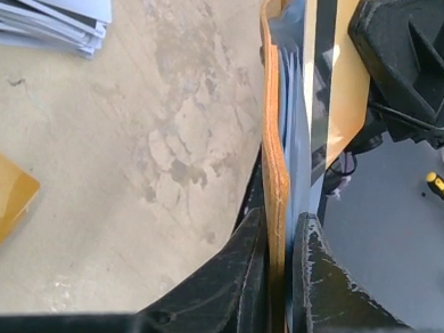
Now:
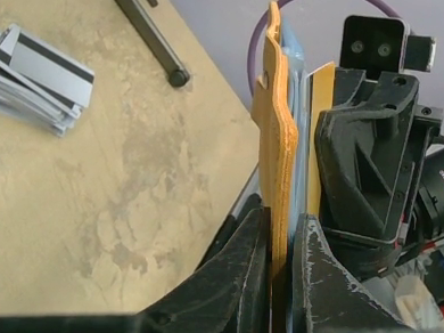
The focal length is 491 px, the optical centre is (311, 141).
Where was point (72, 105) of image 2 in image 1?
[94, 23]
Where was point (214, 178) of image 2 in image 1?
[254, 68]
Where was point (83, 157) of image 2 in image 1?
[119, 76]
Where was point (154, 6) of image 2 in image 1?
out of view
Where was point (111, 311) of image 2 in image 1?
[182, 229]
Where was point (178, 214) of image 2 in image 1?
[225, 117]
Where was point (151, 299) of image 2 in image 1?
[217, 208]
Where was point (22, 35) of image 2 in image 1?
out of view
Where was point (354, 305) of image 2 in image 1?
on the gripper
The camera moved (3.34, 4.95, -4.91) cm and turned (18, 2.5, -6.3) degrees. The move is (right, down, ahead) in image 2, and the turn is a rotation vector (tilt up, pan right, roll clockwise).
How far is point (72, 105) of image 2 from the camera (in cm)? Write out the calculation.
Same point in image 1: (94, 23)
Lens distortion: small
Corrected for the turn = (94, 23) rotated by (-18, -2.5, 6.3) degrees = (81, 155)
Parallax in y = 155 - 105 = 50 px
Pixels from centre = 155 - 141 = 14 px
Depth = (focal length * move down - pixels from centre * move ahead) / parallax = (491 * 4.95 - 14 * (-4.91)) / 50 = (2430.45 - (-68.74)) / 50 = 2499.19 / 50 = 50.0 cm
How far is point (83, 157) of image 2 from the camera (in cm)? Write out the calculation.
Same point in image 1: (119, 76)
Lens distortion: small
Corrected for the turn = (119, 76) rotated by (-18, -2.5, 6.3) degrees = (93, 209)
Parallax in y = 209 - 157 = 52 px
Pixels from centre = 209 - 141 = 68 px
Depth = (focal length * move down - pixels from centre * move ahead) / parallax = (491 * 4.95 - 68 * (-4.91)) / 52 = (2430.45 - (-333.88)) / 52 = 2764.33 / 52 = 53.2 cm
